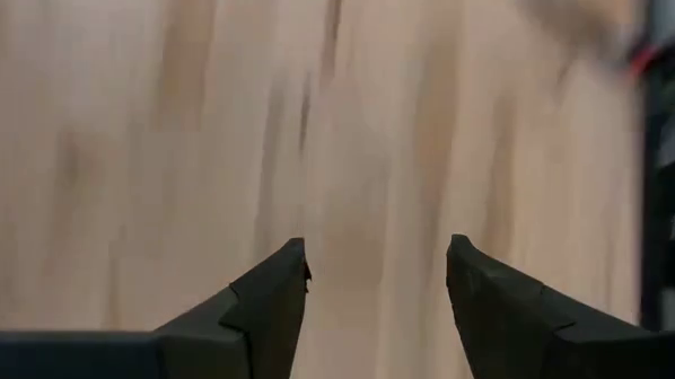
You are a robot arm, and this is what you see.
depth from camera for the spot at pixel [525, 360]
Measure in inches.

Somewhere near 2.6 in.

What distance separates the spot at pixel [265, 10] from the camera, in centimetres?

The depth is 26.3 cm.

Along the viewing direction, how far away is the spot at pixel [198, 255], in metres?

It's about 0.239 m away.

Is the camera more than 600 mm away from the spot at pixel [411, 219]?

no

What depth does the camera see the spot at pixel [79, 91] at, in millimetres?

I'd estimate 245 mm.

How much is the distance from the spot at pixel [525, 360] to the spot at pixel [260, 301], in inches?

Around 2.0 in.

